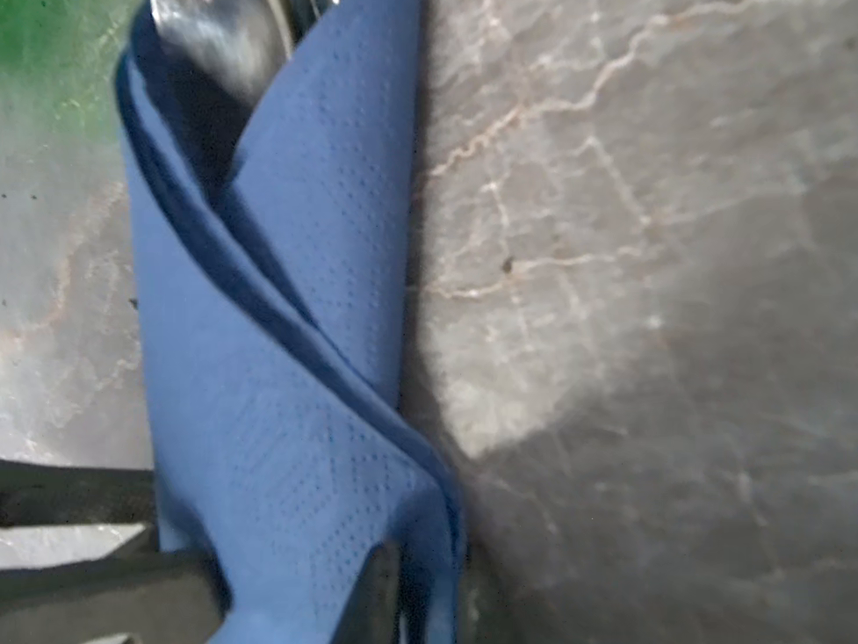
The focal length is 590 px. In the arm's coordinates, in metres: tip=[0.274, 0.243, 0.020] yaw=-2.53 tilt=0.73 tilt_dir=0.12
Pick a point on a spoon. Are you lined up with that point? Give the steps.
Spoon: pixel (218, 11)
Where the gripper would land if it went straight down: (446, 551)
Gap right in the picture ≈ -0.039 m
Gap up in the picture ≈ 0.085 m
Picture right, in the arm's axes = (cos(yaw), sin(yaw)) = (cos(-2.53), sin(-2.53)) = (-0.819, -0.574)
Picture up, in the arm's axes = (-sin(yaw), cos(yaw)) = (0.574, -0.819)
Move = gap right × picture right + gap up × picture up = -0.039 × (-0.819, -0.574) + 0.085 × (0.574, -0.819) = (0.081, -0.047) m
Target = tip + move = (0.274, 0.243) + (0.081, -0.047) = (0.355, 0.196) m
Length of the move = √(0.081² + (-0.047)²) = 0.094 m
Lined up (within 0.02 m)? 0.094 ≥ 0.02, so no
